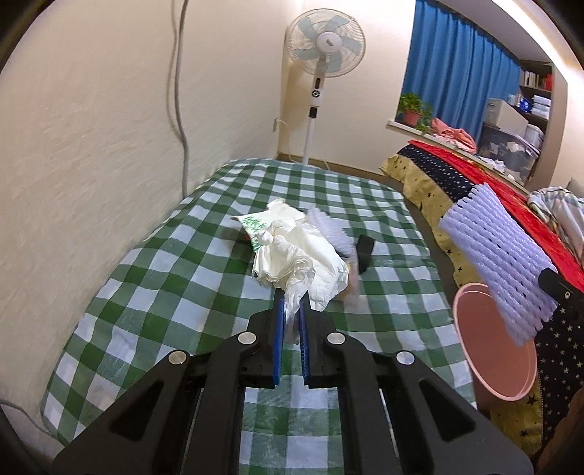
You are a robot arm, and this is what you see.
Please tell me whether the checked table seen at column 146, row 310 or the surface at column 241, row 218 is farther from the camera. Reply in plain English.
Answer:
Of the checked table seen at column 146, row 310 and the surface at column 241, row 218, the one sitting further away is the surface at column 241, row 218.
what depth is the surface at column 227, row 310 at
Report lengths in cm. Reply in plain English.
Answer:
The z-distance from the camera to the surface at column 227, row 310 is 21.8 cm.
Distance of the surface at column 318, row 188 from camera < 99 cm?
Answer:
Yep.
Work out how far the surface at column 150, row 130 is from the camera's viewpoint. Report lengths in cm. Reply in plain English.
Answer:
Looking through the camera, the surface at column 150, row 130 is about 24.7 cm away.
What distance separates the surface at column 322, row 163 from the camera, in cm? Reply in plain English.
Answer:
The distance between the lens and the surface at column 322, row 163 is 152.5 cm.
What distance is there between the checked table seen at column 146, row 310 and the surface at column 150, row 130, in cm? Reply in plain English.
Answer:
Between the checked table seen at column 146, row 310 and the surface at column 150, row 130, the distance is 24.1 cm.
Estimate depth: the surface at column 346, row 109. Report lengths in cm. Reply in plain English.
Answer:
The estimated depth of the surface at column 346, row 109 from the camera is 131.8 cm.
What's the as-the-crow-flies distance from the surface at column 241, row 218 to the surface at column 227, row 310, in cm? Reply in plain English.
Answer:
Measured point to point, the surface at column 241, row 218 and the surface at column 227, row 310 are 11.7 cm apart.
